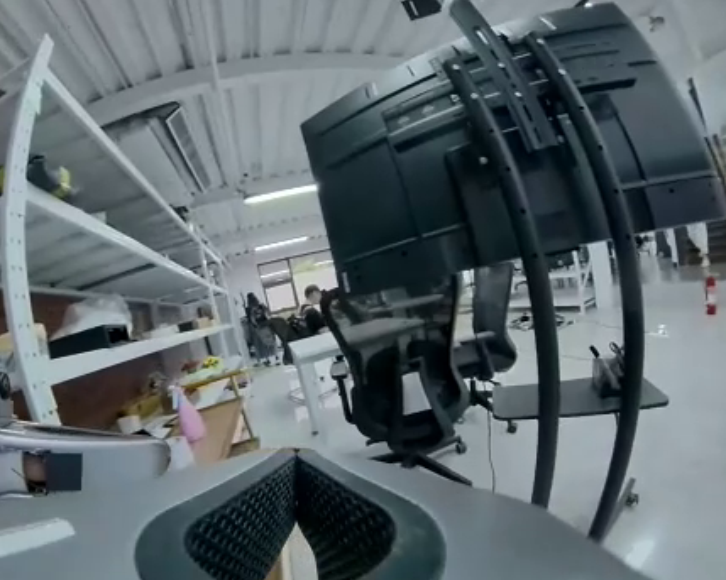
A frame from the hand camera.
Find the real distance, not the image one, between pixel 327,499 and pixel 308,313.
around 249.7 centimetres

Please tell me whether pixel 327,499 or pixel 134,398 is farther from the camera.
pixel 134,398

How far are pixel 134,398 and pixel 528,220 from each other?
around 199.4 centimetres

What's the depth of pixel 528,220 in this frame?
around 49.3 centimetres

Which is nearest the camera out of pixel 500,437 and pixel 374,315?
pixel 374,315

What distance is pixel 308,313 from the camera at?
around 251.3 centimetres

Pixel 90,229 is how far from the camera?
around 45.3 centimetres

